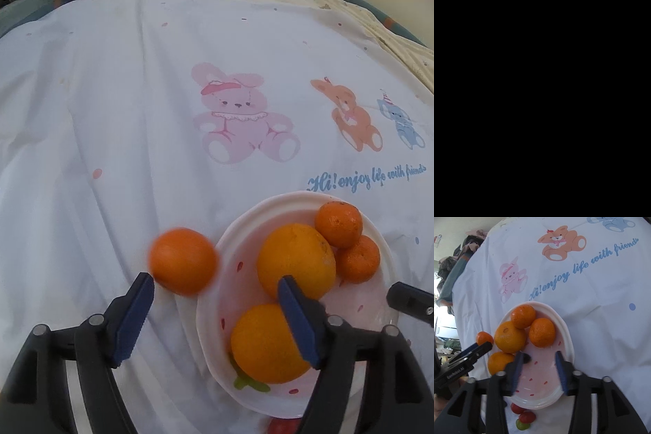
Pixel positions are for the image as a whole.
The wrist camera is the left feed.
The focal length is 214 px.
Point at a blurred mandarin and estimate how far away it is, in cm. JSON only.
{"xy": [182, 265], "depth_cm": 12.8}
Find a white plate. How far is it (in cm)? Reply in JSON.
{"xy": [383, 321], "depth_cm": 14.5}
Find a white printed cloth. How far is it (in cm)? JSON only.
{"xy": [110, 139], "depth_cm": 17.7}
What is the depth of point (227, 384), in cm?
11.9
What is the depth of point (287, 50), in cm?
26.2
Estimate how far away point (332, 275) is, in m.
0.135
